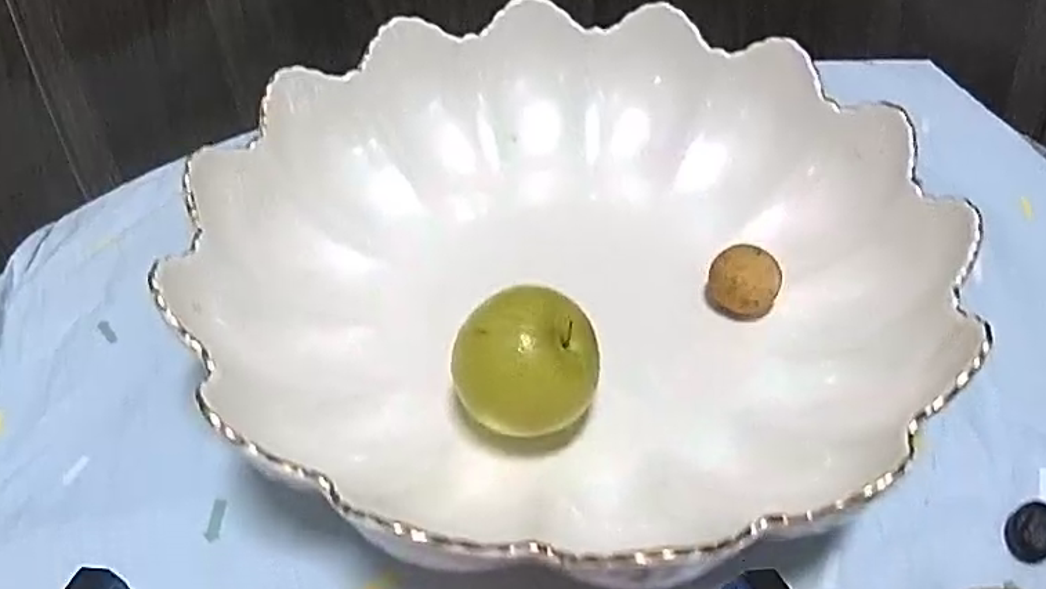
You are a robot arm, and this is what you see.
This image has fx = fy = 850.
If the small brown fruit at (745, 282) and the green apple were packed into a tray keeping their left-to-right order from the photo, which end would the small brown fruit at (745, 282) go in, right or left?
right
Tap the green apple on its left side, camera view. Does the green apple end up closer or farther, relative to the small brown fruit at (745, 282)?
closer
